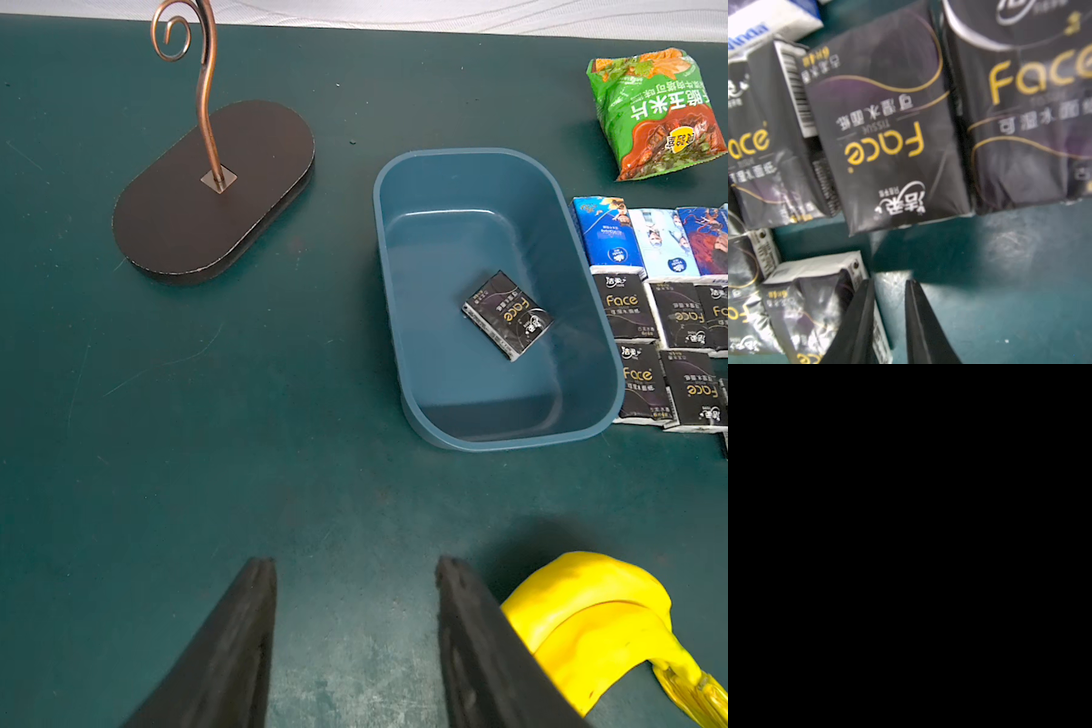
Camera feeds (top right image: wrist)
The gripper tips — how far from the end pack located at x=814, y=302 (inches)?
1.2 inches.

